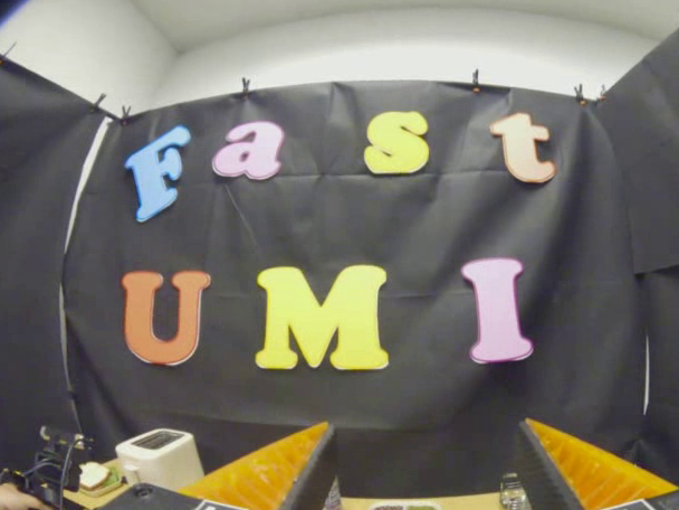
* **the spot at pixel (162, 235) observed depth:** 41.8 in.
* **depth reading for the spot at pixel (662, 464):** 18.0 in.
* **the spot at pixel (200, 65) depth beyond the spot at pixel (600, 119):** 24.3 in.
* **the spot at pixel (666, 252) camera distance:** 24.3 in.
